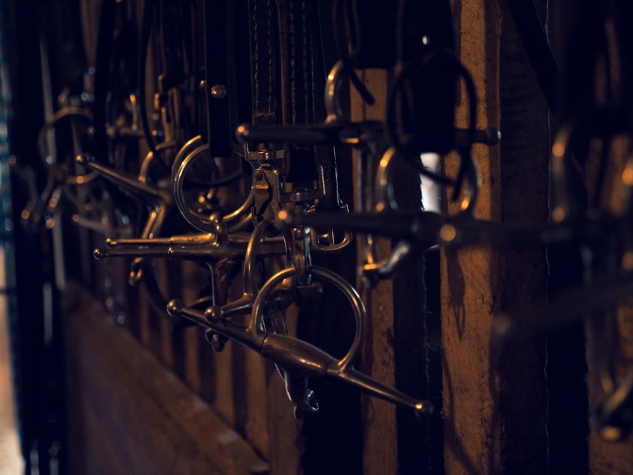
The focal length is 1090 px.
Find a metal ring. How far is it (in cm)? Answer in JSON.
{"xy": [327, 278], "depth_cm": 68.5}
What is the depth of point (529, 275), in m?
0.739
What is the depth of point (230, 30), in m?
0.806
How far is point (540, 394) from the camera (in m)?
0.766
